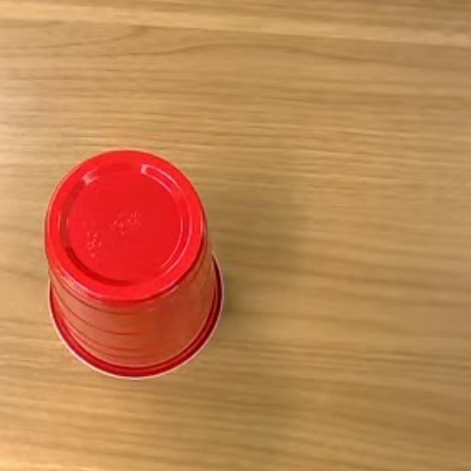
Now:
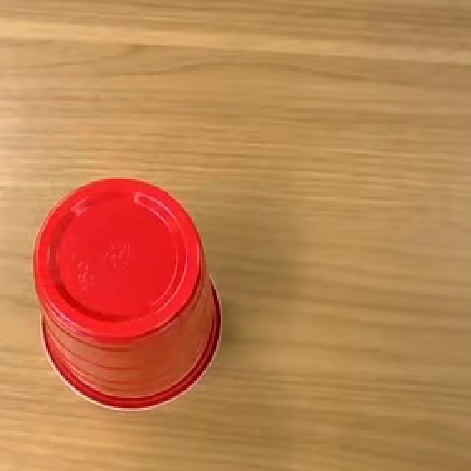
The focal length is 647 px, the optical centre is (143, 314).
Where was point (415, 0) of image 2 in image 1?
out of view
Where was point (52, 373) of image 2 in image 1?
[58, 344]
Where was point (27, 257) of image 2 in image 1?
[35, 232]
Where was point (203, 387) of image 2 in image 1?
[204, 357]
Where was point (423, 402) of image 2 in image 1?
[417, 372]
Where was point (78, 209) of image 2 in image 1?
[88, 179]
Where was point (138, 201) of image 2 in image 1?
[145, 172]
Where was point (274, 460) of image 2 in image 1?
[273, 427]
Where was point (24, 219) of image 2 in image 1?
[32, 195]
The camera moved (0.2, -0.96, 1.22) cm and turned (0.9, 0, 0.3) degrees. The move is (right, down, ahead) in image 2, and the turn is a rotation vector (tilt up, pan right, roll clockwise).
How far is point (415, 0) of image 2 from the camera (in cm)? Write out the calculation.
Same point in image 1: out of view, so can't triangulate
Estimated depth ~ 38.6 cm
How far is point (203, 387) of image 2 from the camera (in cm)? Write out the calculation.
Same point in image 1: (204, 357)
Lens distortion: small
Without the rotation = (204, 357) rotated by (-0.9, 0, -0.3) degrees = (204, 367)
Shift in y = 367 - 387 = -20 px
Pixels from centre = 367 - 314 = 53 px
Depth = (focal length * move down - pixels from centre * move ahead) / shift = (647 * (-0.96) - 53 * 1.22) / (-20) = (-621.12 - 64.66) / (-20) = -685.78 / (-20) = 34.3 cm
